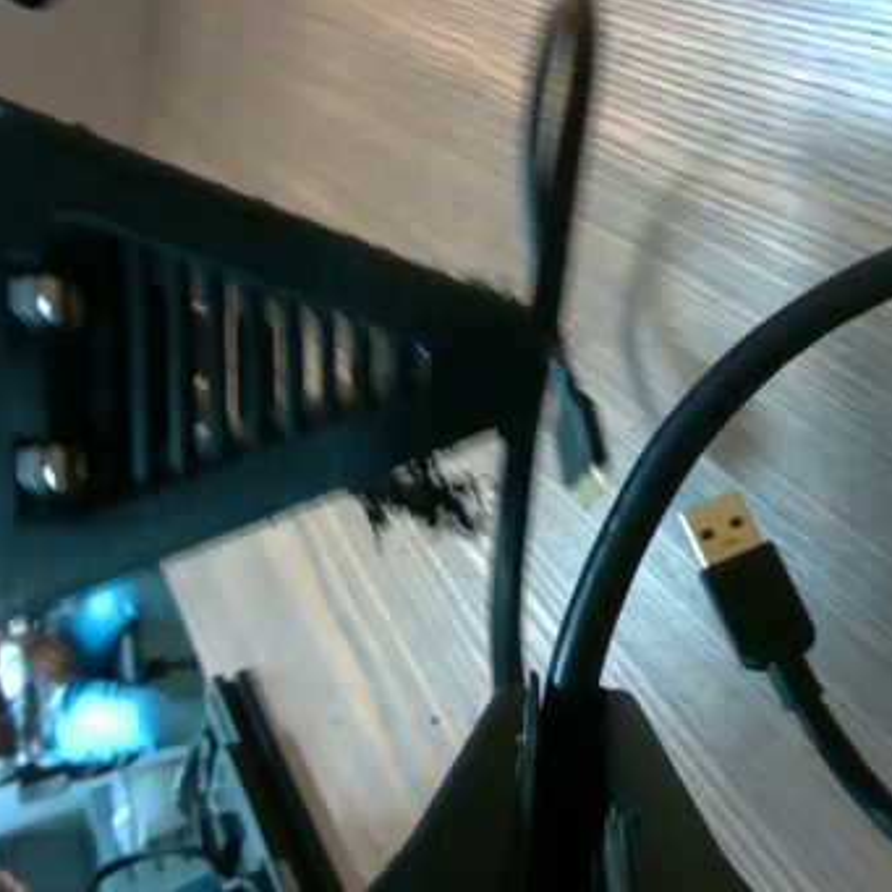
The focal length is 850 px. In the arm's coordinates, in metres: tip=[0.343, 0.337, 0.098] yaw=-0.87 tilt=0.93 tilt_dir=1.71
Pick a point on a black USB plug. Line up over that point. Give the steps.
Black USB plug: at (749, 582)
Going straight down, the gripper lands at: (769, 669)
Offset right in the image ≈ -0.002 m
Offset up in the image ≈ 0.013 m
Image right, in the arm's axes = (cos(yaw), sin(yaw)) = (cos(-0.87), sin(-0.87)) = (0.645, -0.764)
Image up, in the arm's axes = (-sin(yaw), cos(yaw)) = (0.764, 0.645)
Move = offset right × image right + offset up × image up = -0.002 × (0.645, -0.764) + 0.013 × (0.764, 0.645) = (0.009, 0.010) m
Target = tip + move = (0.343, 0.337) + (0.009, 0.010) = (0.352, 0.347) m
Length of the move = √(0.009² + 0.010²) = 0.013 m
Lined up already (within 0.02 m)? 0.013 < 0.02, so yes
